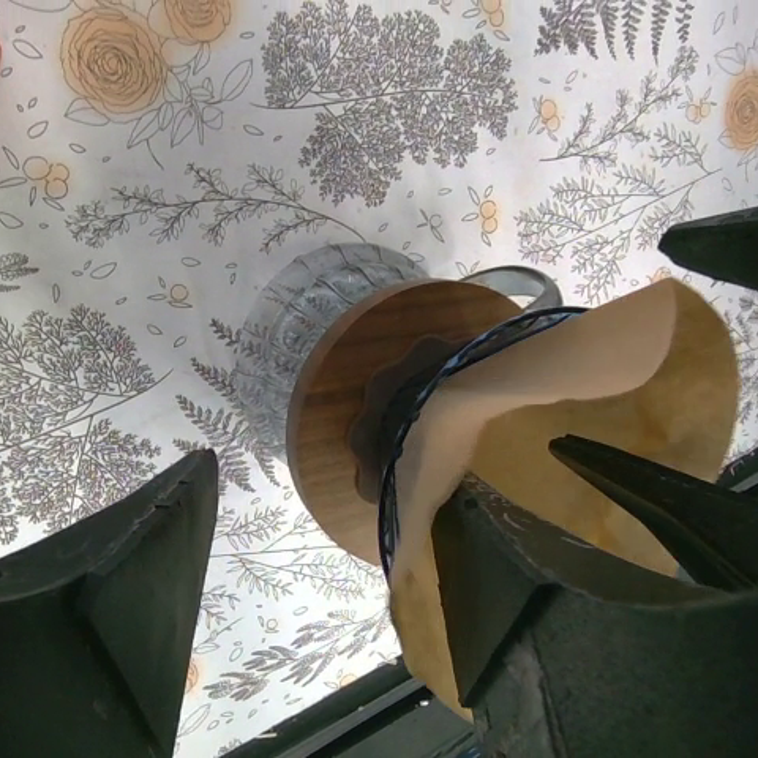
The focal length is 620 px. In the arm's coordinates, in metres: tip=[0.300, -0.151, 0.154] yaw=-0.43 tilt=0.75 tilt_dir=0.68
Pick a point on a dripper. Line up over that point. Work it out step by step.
Dripper: at (333, 397)
Spot straight below the gripper: (200, 365)
Error right in the picture ~ 0.020 m
Error up in the picture ~ 0.007 m, after correcting for the viewing angle (in raw pixels, the point is below the landing spot)
Picture right, in the arm's axes = (cos(yaw), sin(yaw)) = (cos(-0.43), sin(-0.43)) = (0.909, -0.417)
Picture up, in the arm's axes = (-sin(yaw), cos(yaw)) = (0.417, 0.909)
Move = error right * picture right + error up * picture up = 0.020 * (0.909, -0.417) + 0.007 * (0.417, 0.909) = (0.021, -0.002) m
New position = tip + move = (0.300, -0.151) + (0.021, -0.002) = (0.321, -0.153) m
Length of the move = sqrt(0.021**2 + (-0.002)**2) = 0.021 m
Lined up before the move (within 0.02 m)? 0.021 >= 0.02, so no
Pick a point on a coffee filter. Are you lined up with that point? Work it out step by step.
Coffee filter: at (610, 381)
Spot straight below the gripper: (200, 365)
Error right in the picture ~ 0.050 m
Error up in the picture ~ 0.025 m, after correcting for the viewing angle (in raw pixels, the point is below the landing spot)
Picture right, in the arm's axes = (cos(yaw), sin(yaw)) = (cos(-0.43), sin(-0.43)) = (0.909, -0.417)
Picture up, in the arm's axes = (-sin(yaw), cos(yaw)) = (0.417, 0.909)
Move = error right * picture right + error up * picture up = 0.050 * (0.909, -0.417) + 0.025 * (0.417, 0.909) = (0.056, 0.002) m
New position = tip + move = (0.300, -0.151) + (0.056, 0.002) = (0.356, -0.149) m
Length of the move = sqrt(0.056**2 + 0.002**2) = 0.056 m
Lined up (within 0.02 m)? 0.056 >= 0.02, so no
